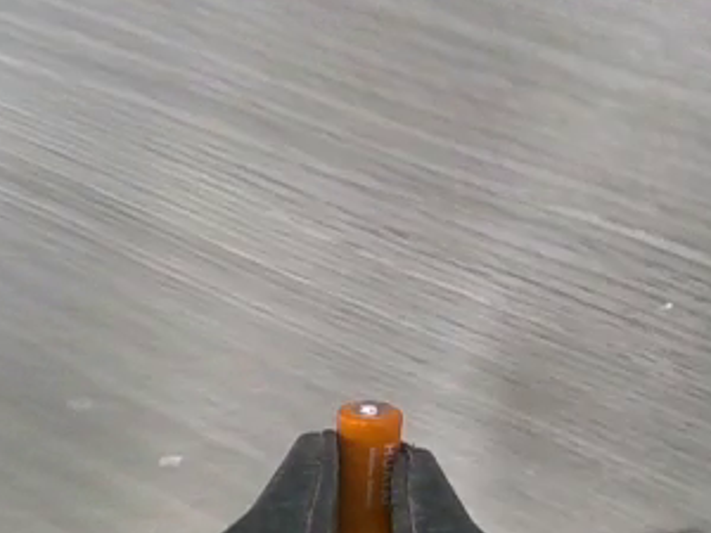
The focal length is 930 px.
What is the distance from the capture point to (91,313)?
27.9 centimetres

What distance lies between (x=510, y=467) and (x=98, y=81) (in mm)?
164

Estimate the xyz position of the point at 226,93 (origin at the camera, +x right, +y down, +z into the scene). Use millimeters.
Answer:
(-36, -48, 268)

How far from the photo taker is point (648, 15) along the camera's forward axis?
231mm

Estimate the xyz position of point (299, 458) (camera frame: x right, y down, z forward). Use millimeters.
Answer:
(-8, 28, 133)

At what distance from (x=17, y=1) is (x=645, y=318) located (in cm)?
20.8

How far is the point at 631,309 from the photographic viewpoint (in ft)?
0.748

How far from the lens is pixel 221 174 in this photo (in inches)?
10.51

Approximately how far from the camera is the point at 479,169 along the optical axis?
0.796 ft

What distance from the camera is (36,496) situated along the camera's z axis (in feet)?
0.925

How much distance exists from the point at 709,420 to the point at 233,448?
5.05 inches

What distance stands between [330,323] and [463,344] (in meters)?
0.037

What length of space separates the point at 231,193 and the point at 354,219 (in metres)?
0.038

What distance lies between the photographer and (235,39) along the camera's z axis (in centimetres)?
26.8

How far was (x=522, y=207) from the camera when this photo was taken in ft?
0.783

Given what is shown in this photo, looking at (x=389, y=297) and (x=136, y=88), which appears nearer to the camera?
(x=389, y=297)

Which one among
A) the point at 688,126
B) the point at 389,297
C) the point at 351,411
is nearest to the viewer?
the point at 351,411

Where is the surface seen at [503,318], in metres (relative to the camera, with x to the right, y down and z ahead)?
(0.038, 0.014, 0.238)

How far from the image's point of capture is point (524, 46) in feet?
0.790

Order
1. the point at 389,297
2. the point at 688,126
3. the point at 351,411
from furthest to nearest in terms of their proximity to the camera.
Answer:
1. the point at 389,297
2. the point at 688,126
3. the point at 351,411

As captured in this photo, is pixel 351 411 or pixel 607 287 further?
pixel 607 287

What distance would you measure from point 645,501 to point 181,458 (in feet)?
0.425
